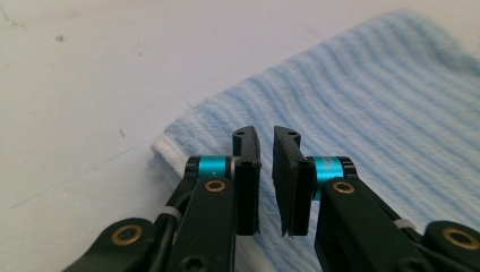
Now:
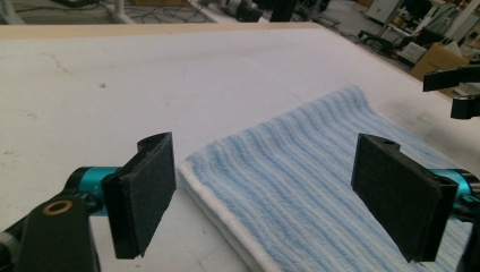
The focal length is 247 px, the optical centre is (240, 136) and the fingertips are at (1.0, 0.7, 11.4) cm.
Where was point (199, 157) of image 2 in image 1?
[183, 123]
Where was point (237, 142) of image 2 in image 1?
[238, 94]
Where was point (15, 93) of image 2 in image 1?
out of view
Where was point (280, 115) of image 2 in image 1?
[293, 55]
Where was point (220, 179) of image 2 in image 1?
[211, 142]
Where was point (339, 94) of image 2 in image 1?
[380, 21]
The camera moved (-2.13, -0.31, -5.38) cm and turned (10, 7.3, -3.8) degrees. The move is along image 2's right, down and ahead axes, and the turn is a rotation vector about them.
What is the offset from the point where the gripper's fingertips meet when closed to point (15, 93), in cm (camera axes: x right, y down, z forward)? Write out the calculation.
Same point in image 1: out of view, so can't triangulate
Depth by eye: about 18.4 cm
Right of the camera: about -17.0 cm
Down from the camera: about -3.2 cm
From the fingertips = (right, down, depth) - fingertips = (-17.0, -3.2, 18.4) - (1.0, 0.7, 11.4) = (-18.0, -3.9, 7.0) cm
Between the fingers? no
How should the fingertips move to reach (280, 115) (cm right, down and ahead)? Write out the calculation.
Same point in image 1: (293, 55)
Lens distortion: small
Without the rotation = (293, 55) rotated by (-10, -7.3, 3.8) degrees = (263, 104)
Shift in x = 263 - 280 = -17 px
Pixels from centre = 263 - 240 = 23 px
Depth = (focal length * move right - pixels from centre * move ahead) / shift = (247 * (-2.13) - 23 * (-5.38)) / (-17) = (-526.11 - (-123.74)) / (-17) = -402.37 / (-17) = 23.7 cm
Right of the camera = (x - centre x) * depth / focal length = (280 - 240) * 23.7 / 247 = 3.8 cm
Down from the camera = (y - centre y) * depth / focal length = (115 - 136) * 23.7 / 247 = -2.0 cm
From the fingertips = (right, down, depth) - fingertips = (3.8, -2.0, 23.7) - (1.0, 0.7, 11.4) = (2.8, -2.7, 12.3) cm
Between the fingers? no
